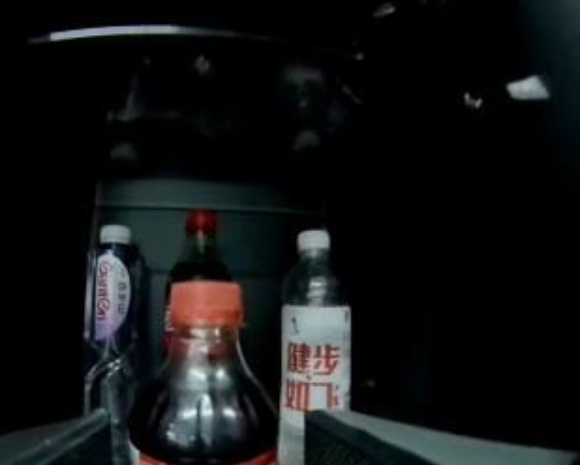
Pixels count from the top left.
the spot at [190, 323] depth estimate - 3.6 in
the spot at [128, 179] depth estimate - 11.6 in
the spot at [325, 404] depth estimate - 8.3 in
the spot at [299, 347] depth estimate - 8.9 in
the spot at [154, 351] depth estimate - 9.9 in
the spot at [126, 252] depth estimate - 8.7 in
